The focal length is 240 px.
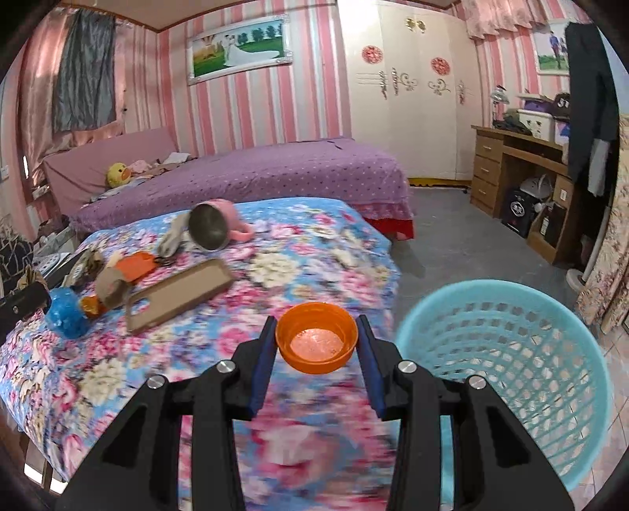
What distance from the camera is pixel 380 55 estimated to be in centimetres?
166.1

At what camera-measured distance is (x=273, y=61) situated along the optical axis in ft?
6.937

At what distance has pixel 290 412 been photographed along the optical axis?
5.47 inches

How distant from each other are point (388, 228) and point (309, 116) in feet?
7.042

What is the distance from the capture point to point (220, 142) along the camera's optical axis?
262.4 centimetres

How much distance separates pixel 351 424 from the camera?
0.129 meters

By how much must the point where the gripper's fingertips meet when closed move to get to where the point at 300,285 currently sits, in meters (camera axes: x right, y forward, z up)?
(-0.016, 0.126, 0.008)

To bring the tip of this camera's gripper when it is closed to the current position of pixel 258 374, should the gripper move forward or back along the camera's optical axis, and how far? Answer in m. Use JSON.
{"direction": "back", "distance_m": 0.053}

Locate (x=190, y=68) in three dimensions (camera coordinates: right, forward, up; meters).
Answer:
(-1.567, 2.036, 2.396)

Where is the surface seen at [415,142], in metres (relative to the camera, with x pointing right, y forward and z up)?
(1.022, 2.121, 1.186)

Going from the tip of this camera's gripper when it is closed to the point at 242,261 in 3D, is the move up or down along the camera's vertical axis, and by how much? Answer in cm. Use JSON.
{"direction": "up", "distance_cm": 3.2}

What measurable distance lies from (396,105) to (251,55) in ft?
5.920

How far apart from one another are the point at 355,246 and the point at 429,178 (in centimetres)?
243.3

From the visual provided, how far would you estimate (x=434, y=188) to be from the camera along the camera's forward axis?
7.534ft

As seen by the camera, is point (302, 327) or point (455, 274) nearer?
point (302, 327)

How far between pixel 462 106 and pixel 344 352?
2.896 m

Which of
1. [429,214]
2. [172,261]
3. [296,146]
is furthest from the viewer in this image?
[296,146]

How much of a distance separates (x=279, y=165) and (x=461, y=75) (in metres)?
2.420

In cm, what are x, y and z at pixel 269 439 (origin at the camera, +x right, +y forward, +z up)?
(-3.0, 12.3, -11.8)

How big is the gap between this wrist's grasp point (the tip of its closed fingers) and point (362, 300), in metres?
0.118

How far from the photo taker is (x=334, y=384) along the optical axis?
0.156 meters

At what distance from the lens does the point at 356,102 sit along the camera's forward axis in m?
1.929

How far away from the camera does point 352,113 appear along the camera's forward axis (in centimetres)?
198.4

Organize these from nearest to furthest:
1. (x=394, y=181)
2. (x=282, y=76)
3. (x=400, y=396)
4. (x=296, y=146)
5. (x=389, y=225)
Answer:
1. (x=400, y=396)
2. (x=394, y=181)
3. (x=389, y=225)
4. (x=296, y=146)
5. (x=282, y=76)

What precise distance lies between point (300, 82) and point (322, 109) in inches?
17.67

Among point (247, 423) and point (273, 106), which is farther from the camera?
point (273, 106)

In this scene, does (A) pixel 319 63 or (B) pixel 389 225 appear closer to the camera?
(B) pixel 389 225
